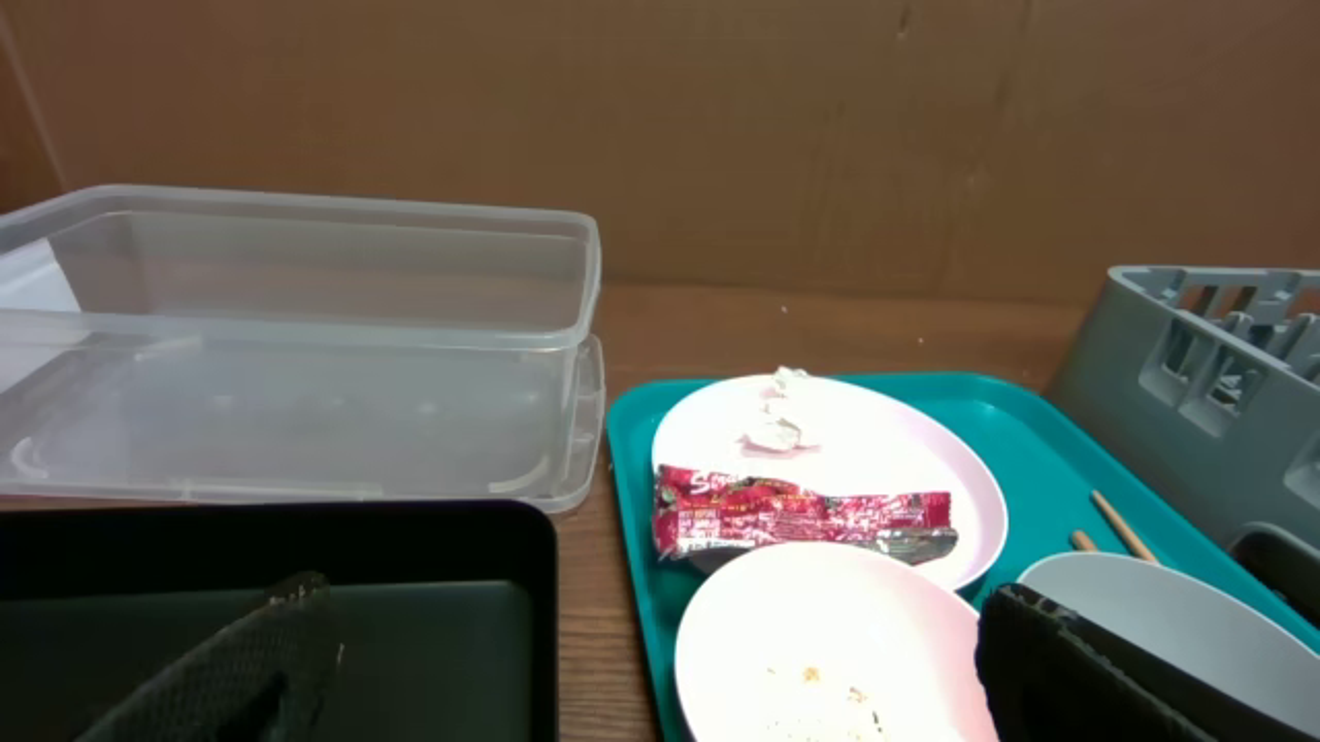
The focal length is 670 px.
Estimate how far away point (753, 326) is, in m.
0.555
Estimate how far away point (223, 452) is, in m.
0.332
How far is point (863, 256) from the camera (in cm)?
61.7
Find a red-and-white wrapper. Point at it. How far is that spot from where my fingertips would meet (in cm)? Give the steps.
Where the fingertips would meet: at (655, 609), depth ≈ 9.5 cm
Red-and-white wrapper: at (722, 512), depth ≈ 29.3 cm
Ahead = object depth - fingertip depth = 29.3 - 9.5 = 19.8 cm
Right of the fingertips ≈ 2.7 cm
Down from the fingertips ≈ 2.7 cm
Total distance = √(ahead² + right² + down²) = √(19.8² + 2.7² + 2.7²) = 20.2 cm
